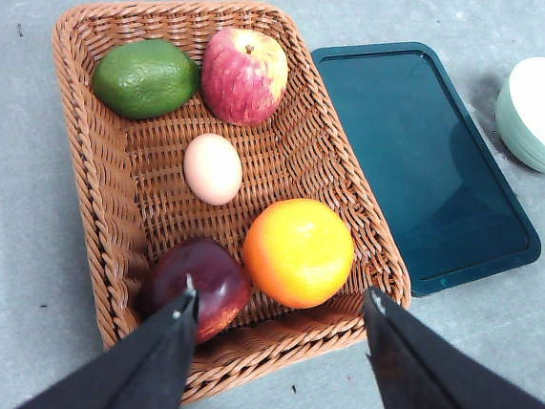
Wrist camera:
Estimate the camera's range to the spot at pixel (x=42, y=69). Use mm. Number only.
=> 383
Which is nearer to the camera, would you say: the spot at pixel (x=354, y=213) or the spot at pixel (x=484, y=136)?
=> spot at pixel (x=354, y=213)
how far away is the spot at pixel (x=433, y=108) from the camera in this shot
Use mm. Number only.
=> 465
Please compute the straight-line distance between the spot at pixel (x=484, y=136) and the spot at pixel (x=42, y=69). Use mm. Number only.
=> 441
